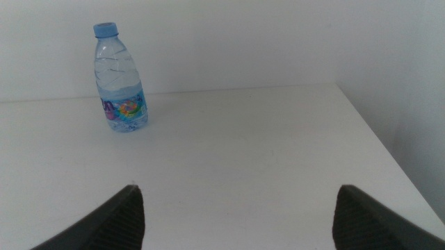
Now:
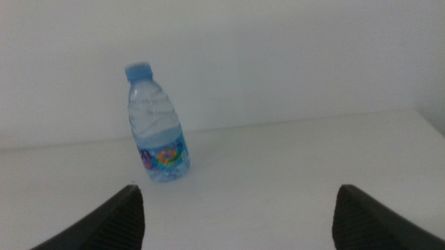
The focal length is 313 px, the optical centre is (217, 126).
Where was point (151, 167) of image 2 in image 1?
[113, 117]
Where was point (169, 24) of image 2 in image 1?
out of view
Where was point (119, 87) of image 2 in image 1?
[82, 48]
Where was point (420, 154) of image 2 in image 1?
[332, 115]
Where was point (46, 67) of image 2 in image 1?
[10, 23]
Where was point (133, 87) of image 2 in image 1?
[100, 44]
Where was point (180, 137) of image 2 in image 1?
[140, 93]
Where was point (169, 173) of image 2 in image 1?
[129, 126]
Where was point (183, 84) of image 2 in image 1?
[144, 49]
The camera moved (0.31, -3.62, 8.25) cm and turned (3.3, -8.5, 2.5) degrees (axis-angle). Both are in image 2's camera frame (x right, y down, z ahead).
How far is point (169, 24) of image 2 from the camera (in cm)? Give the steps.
Same point in image 1: out of view, so can't triangulate
Depth by eye ≈ 49.9 cm
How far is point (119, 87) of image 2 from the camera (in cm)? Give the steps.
Same point in image 1: (82, 48)
Lens distortion: small
Without the rotation = (82, 48) rotated by (-3.3, 8.5, -2.5) degrees = (133, 75)
Parallax in x = 133 - 119 = 14 px
Pixels from centre = 133 - 217 = -84 px
Depth = (focal length · move right - pixels from centre · move ahead) / parallax = (313 · 0.31 - (-84) · 8.25) / 14 = (97.03 - (-693)) / 14 = 790.03 / 14 = 56.4 cm
